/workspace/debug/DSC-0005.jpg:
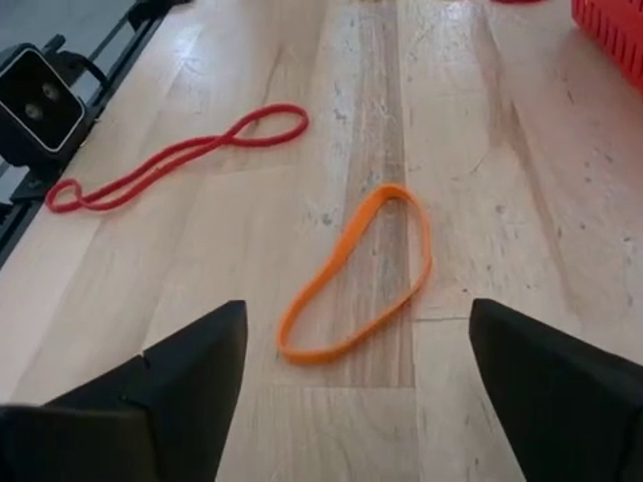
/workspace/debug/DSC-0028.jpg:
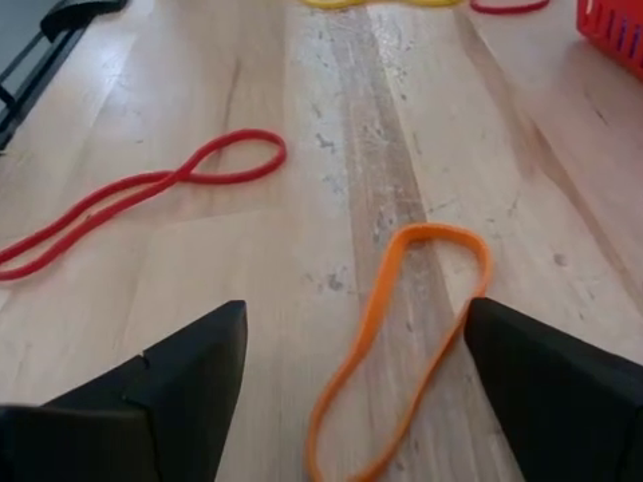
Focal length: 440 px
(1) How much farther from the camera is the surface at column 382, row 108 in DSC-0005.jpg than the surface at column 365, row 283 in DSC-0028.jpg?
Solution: 4.3 cm
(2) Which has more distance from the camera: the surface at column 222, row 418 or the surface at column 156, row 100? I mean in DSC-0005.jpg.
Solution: The surface at column 156, row 100
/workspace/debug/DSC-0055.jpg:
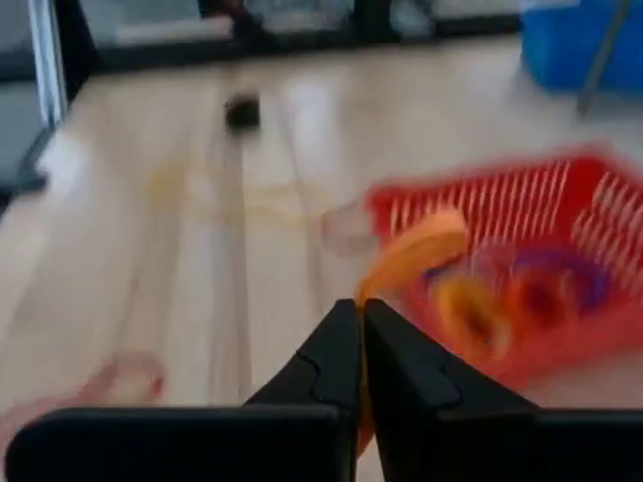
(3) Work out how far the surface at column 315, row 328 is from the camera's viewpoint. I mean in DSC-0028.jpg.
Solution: Approx. 15.6 cm
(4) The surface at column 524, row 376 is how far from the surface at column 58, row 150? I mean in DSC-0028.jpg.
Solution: Approx. 28.3 cm
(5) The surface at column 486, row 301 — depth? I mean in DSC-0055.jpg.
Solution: Approx. 22.4 cm
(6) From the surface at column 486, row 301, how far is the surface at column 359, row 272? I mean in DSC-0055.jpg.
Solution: Approx. 8.0 cm
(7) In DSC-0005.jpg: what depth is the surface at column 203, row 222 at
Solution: Approx. 18.6 cm
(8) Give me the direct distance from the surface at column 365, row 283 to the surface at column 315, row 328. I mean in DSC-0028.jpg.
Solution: Approx. 2.6 cm
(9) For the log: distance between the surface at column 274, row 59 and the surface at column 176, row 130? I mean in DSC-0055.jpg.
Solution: Approx. 19.3 cm
